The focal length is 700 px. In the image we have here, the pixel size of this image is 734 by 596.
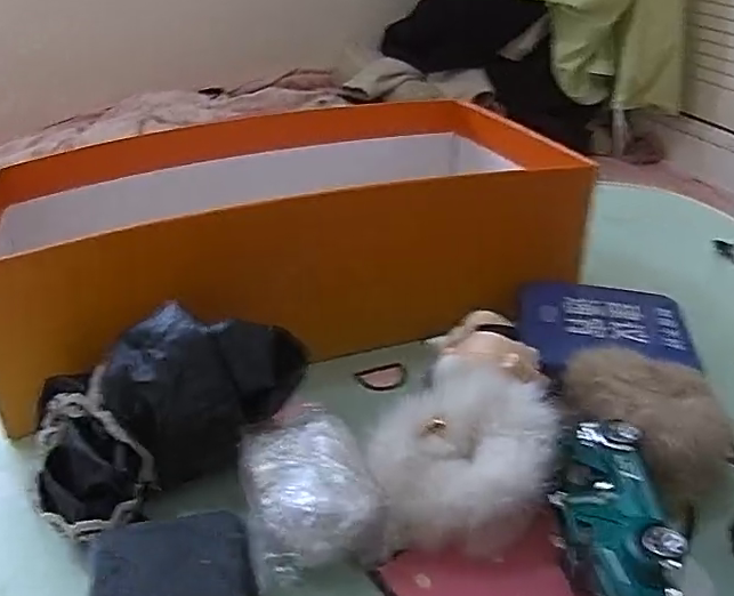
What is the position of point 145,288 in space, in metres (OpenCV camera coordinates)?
(-0.071, -0.005, 0.219)

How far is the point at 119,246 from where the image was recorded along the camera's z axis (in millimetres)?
210

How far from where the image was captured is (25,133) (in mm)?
1320

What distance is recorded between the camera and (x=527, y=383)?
0.192m

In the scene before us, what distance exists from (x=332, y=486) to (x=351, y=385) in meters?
0.089

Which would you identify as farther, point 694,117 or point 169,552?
point 694,117

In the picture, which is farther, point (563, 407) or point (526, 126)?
point (526, 126)

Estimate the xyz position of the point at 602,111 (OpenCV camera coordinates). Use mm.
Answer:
(416, -358, 1218)

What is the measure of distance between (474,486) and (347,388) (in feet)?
0.298

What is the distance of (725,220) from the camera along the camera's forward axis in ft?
1.365

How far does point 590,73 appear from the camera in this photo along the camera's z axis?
114.3 centimetres

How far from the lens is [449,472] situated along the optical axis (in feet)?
0.555

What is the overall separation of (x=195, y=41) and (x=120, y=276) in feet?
4.321

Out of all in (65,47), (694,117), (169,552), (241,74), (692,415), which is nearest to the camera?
(169,552)

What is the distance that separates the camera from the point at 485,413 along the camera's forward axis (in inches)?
7.23

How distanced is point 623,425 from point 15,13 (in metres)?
1.445

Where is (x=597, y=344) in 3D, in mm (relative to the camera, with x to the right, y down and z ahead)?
(79, 14, 232)

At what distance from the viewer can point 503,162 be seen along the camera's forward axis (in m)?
0.338

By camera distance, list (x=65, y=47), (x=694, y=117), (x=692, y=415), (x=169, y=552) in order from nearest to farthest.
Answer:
(x=169, y=552) < (x=692, y=415) < (x=694, y=117) < (x=65, y=47)

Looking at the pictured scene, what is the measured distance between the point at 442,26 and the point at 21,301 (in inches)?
51.25

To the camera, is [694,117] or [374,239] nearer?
[374,239]

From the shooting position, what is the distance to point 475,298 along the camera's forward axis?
0.275 m

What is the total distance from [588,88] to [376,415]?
3.559 feet
